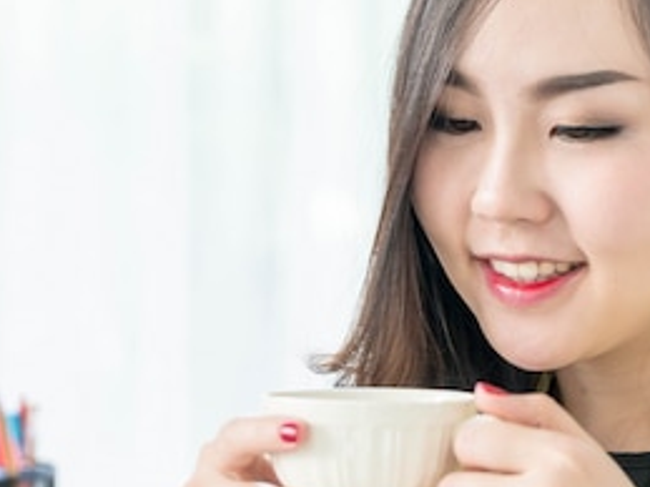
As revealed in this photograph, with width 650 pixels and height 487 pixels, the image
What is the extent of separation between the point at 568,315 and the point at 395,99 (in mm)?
195

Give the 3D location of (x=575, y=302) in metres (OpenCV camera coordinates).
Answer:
(0.16, 0.04, 1.19)

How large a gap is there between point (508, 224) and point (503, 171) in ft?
0.11

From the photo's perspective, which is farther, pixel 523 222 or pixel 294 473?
pixel 523 222

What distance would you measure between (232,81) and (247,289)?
0.89 ft

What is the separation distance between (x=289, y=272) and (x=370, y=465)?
1.54 m

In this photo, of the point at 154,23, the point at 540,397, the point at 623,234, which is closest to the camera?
the point at 540,397

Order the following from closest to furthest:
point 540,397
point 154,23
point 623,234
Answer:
point 540,397 → point 623,234 → point 154,23

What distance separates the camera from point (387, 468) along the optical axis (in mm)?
944

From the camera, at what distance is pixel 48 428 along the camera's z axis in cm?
250

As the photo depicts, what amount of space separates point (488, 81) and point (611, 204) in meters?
0.11

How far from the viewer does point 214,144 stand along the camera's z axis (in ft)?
8.12

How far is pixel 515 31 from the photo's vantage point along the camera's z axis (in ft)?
3.92

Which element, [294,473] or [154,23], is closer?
[294,473]

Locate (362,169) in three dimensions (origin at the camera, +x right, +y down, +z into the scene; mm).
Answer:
(48, -95, 2450)

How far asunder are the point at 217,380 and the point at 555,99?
1.37 metres

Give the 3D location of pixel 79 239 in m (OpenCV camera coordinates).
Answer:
(-0.32, -0.01, 2.48)

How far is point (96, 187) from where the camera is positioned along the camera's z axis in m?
2.48

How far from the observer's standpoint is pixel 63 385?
249cm

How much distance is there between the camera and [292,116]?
2.46 m

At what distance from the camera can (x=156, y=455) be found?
8.13 ft

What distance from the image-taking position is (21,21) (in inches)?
97.3

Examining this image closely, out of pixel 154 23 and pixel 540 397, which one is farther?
pixel 154 23
